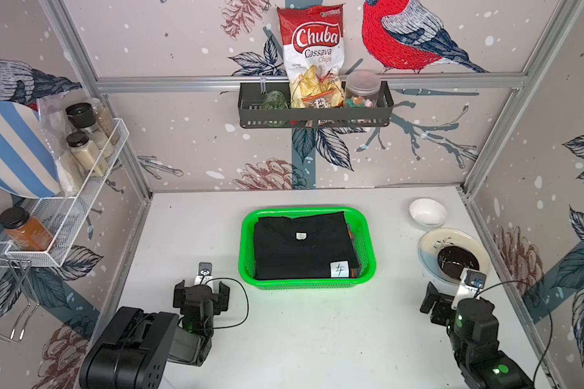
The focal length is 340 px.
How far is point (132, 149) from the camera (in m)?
1.129
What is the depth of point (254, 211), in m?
1.041
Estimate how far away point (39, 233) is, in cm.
64.9
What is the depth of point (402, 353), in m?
0.870
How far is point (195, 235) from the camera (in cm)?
111.8
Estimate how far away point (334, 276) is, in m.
0.932
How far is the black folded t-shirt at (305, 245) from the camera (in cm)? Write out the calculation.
Actual span ≈ 31.0 cm
Opposite edges: (253, 245), (357, 245)
Span in the image = 357 - 253 = 104 px
Depth = focal length · actual span / span in the image = 340 · 31.0 / 104 = 101.3 cm
